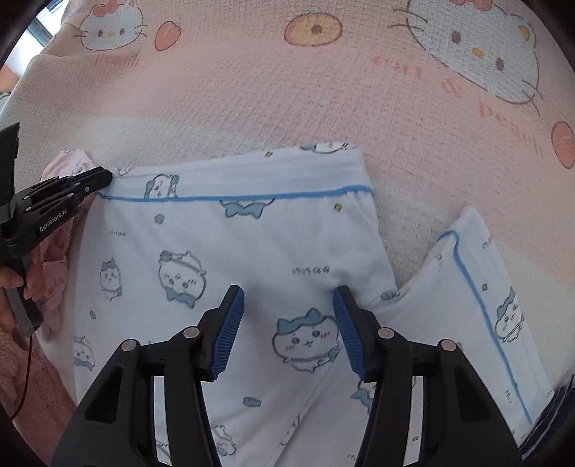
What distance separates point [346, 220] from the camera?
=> Roughly 118 millimeters.
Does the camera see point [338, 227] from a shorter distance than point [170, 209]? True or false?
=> True.
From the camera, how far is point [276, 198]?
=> Roughly 128 millimeters.
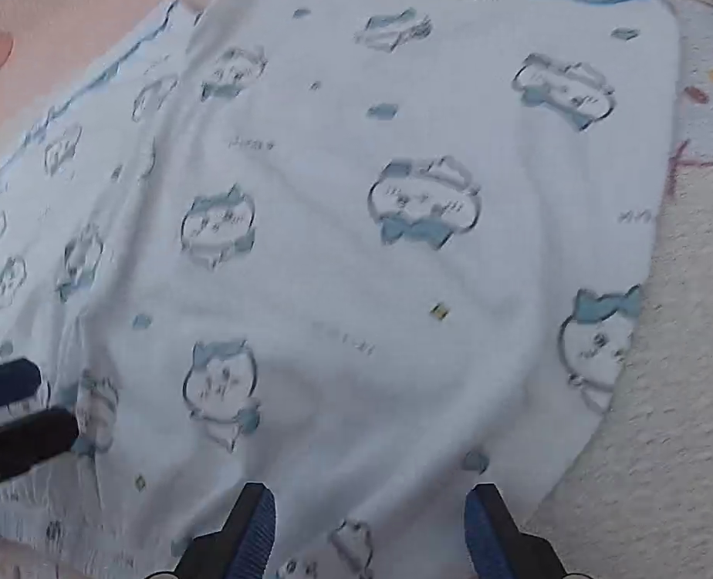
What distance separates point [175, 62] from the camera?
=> Roughly 248 millimeters.
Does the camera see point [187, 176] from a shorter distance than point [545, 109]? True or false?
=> False.
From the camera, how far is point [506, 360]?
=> Roughly 129 millimeters.
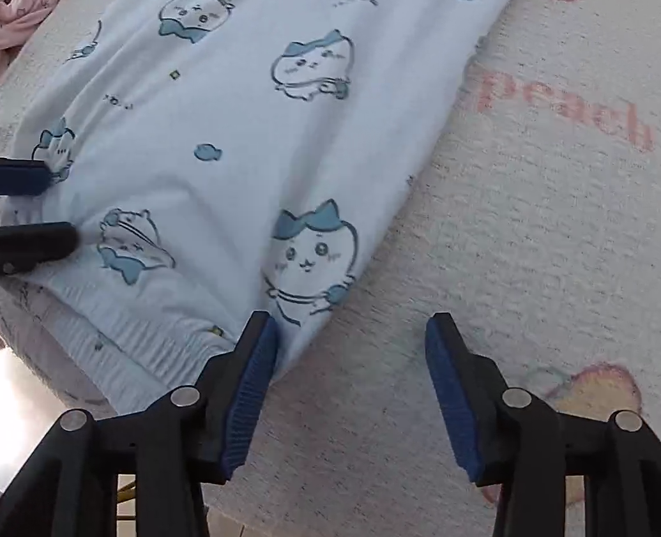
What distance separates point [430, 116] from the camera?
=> Roughly 129 millimeters.
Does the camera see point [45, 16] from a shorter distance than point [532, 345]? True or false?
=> False.
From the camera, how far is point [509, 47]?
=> Roughly 140 millimeters.
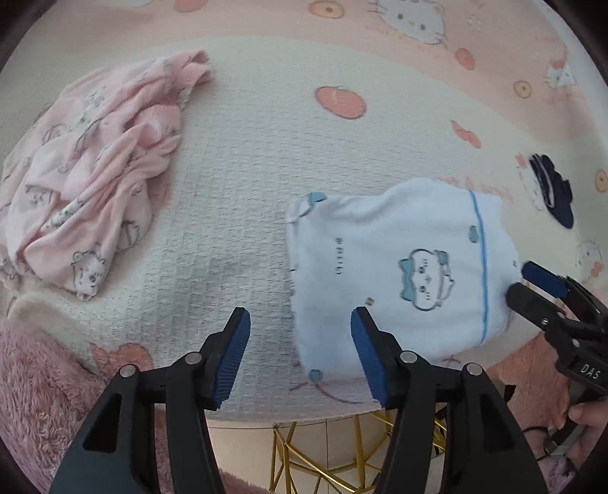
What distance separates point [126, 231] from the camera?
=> Roughly 130 millimeters.
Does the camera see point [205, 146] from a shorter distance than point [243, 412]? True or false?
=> False.
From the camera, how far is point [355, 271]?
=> Roughly 140 millimeters.
